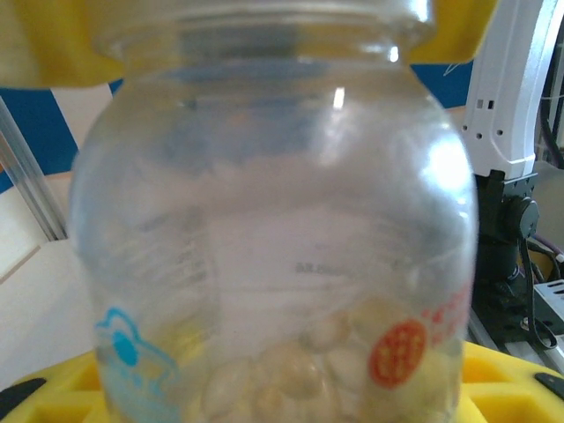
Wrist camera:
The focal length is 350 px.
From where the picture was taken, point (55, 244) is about 28 inches away.
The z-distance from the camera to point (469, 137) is 14 inches.
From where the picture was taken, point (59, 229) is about 30 inches away.
